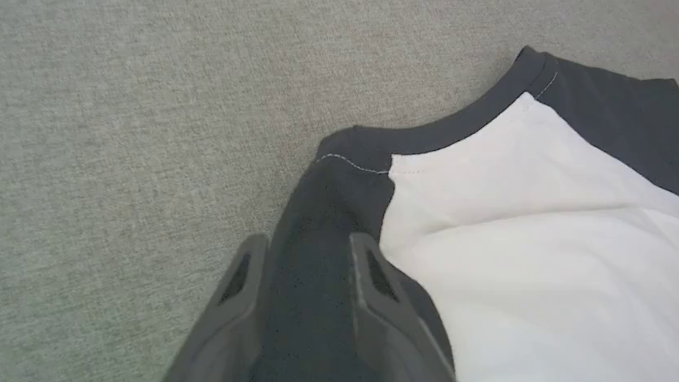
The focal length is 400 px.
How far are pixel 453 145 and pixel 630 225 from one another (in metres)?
0.102

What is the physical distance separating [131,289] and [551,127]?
0.217 metres

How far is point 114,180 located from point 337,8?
0.142 metres

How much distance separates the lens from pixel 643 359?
0.171m

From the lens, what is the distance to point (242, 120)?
0.549ft

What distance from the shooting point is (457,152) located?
190mm

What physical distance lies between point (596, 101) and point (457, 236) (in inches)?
5.79

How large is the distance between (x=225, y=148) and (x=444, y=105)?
0.391ft

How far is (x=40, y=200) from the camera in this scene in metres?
0.130

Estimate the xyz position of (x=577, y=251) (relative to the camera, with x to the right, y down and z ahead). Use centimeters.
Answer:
(10.7, 2.7, 18.3)

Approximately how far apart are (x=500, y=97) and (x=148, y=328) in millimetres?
195

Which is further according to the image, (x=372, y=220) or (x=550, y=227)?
(x=550, y=227)

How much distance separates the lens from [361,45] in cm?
20.8

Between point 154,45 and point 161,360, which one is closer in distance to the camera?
point 161,360

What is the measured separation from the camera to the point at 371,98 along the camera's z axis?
0.197 meters

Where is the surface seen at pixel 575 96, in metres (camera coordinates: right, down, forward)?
(0.136, -0.055, 0.235)

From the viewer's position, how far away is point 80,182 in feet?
0.448

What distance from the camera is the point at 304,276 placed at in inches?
5.16

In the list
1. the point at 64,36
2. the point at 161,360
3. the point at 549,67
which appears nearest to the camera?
the point at 161,360

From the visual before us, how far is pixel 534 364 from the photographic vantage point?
0.491ft

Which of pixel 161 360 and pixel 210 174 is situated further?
pixel 210 174

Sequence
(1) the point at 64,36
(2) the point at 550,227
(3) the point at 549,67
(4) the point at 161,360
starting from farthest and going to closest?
(3) the point at 549,67, (2) the point at 550,227, (1) the point at 64,36, (4) the point at 161,360

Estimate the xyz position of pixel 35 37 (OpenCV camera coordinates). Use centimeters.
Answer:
(-11.9, -6.0, 14.8)
